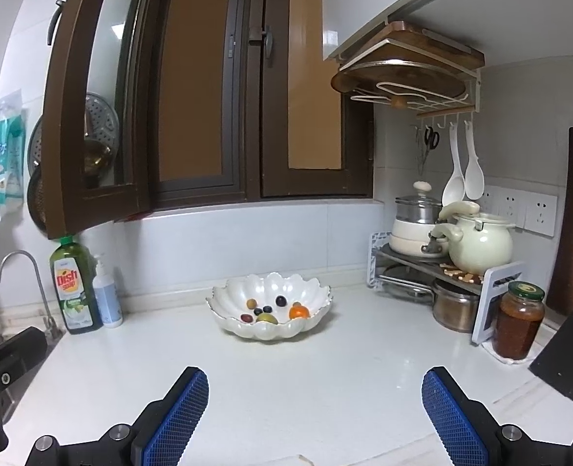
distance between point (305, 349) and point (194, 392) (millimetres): 491
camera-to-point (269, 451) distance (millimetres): 307
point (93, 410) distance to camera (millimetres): 357
